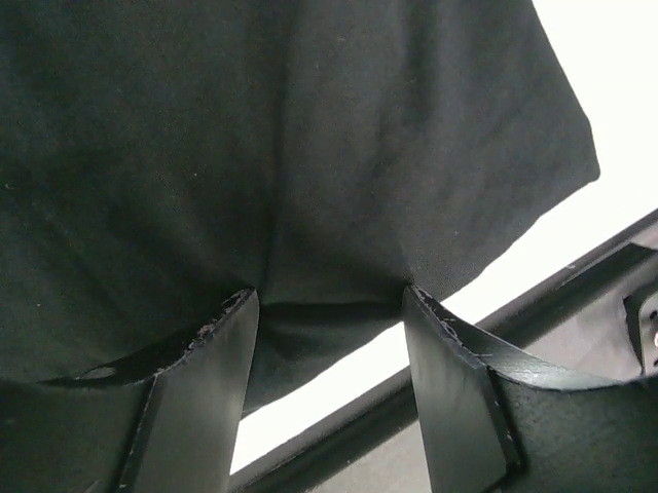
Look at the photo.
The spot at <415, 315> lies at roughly 12.9 cm from the camera.
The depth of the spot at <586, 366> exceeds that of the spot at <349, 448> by 3.3 cm.
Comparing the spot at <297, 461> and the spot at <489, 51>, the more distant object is the spot at <297, 461>.
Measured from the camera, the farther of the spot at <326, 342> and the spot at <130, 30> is the spot at <326, 342>.
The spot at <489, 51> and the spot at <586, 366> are 18.9 cm apart.
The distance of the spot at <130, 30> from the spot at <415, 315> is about 11.8 cm.
